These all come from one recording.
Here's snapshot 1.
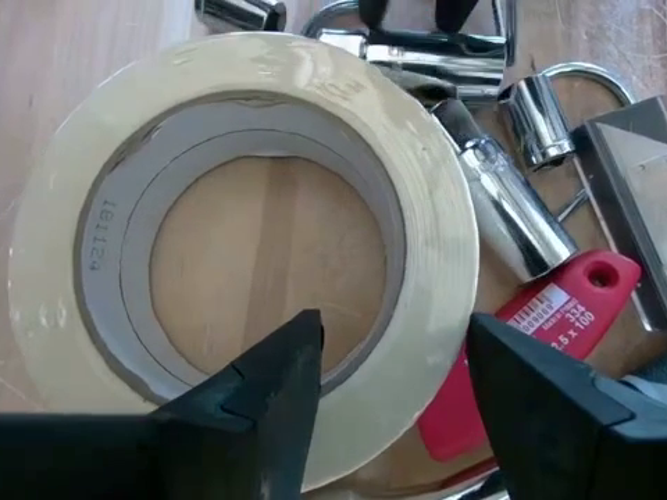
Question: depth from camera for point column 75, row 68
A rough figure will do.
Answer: ~6 in.

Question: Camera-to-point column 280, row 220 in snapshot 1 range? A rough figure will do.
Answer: ~6 in.

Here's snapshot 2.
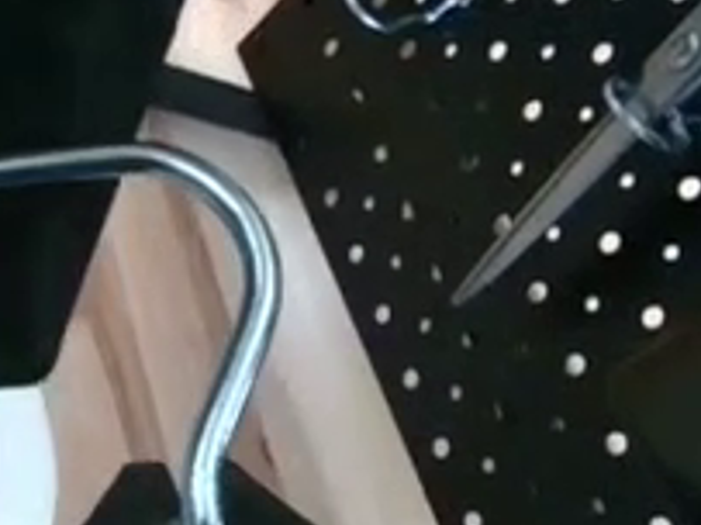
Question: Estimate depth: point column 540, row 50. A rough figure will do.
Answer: ~15 in.

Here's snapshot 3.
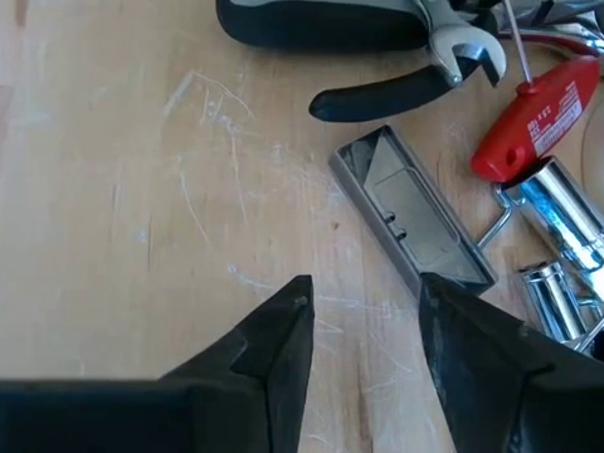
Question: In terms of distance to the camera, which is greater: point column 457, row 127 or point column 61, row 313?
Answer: Point column 457, row 127.

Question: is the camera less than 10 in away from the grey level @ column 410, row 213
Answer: Yes.

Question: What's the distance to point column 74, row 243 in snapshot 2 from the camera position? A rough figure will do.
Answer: ~4 in.

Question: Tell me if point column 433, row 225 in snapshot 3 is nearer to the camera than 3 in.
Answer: No.

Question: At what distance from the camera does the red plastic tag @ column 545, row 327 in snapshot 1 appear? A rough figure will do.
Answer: ~5 in.

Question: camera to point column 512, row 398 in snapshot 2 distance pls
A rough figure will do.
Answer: ~14 in.

